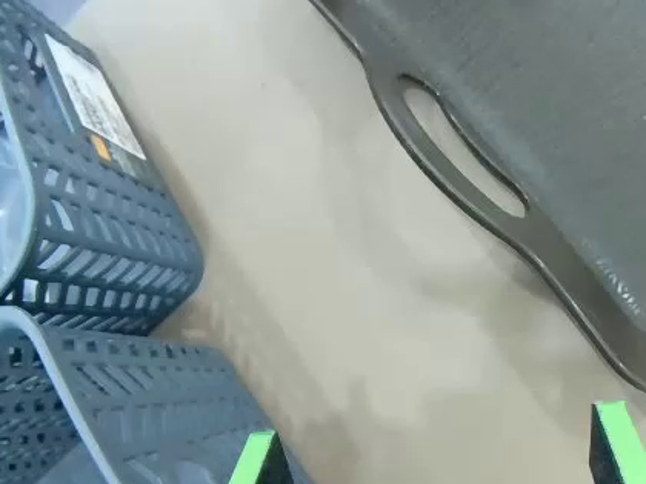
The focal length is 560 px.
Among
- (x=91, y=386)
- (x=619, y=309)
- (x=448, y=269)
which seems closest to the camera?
(x=91, y=386)

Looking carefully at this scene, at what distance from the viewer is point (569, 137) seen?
0.230 metres

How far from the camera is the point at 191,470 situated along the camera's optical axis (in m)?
0.178

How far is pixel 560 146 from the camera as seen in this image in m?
0.231

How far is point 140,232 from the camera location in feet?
0.777

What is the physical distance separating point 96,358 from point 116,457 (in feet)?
0.132

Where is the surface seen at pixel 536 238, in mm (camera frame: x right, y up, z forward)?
(85, 2, 213)

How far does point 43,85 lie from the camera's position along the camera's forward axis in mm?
254

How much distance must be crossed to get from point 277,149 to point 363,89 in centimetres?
5.3

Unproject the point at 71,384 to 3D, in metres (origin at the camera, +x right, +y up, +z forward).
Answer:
(-0.077, -0.041, 0.153)

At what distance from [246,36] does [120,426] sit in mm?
222

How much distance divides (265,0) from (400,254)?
16.7cm

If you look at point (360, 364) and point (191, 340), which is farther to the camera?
point (191, 340)

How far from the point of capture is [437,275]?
0.244 meters

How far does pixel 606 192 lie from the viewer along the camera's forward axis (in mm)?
221

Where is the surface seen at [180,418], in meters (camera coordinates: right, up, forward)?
(-0.054, -0.065, 0.197)

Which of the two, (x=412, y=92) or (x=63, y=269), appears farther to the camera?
(x=412, y=92)

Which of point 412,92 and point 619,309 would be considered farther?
point 412,92

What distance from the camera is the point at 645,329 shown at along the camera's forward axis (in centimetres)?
20.7

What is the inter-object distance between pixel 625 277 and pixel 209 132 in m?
0.220

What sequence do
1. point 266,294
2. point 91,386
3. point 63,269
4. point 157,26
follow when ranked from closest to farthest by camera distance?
point 91,386, point 63,269, point 266,294, point 157,26

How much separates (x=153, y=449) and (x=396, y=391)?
0.116 metres

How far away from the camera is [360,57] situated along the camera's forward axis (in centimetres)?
24.2
